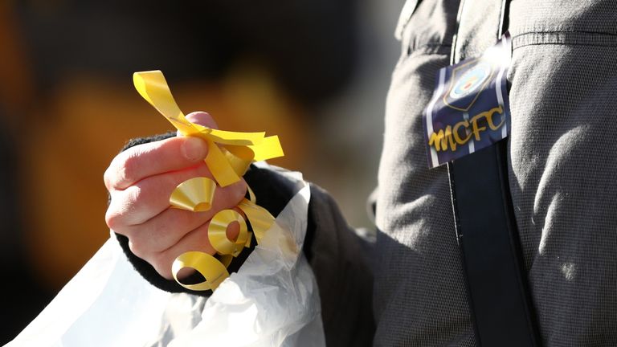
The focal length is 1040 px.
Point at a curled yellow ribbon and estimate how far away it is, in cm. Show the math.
Location: (203, 189)
Edges: (161, 72), (227, 276)
Apparent size = √((227 − 161)² + (276 − 72)²) = 214 px
Real size ≈ 16.0 cm
Depth = focal length × real size / apparent size = 1040 × 16.0 / 214 = 77.8 cm
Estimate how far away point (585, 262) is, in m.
0.708
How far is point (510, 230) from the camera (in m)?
0.738
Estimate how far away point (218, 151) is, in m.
0.768
